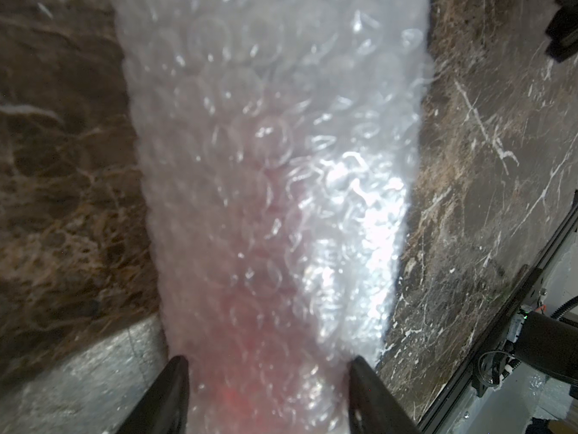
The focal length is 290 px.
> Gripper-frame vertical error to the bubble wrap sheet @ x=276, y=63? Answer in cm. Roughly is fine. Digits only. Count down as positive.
-9
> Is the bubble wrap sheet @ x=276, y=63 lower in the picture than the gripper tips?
no
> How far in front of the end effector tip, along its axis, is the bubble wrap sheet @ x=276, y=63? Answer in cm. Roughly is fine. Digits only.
1
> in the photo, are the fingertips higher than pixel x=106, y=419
yes
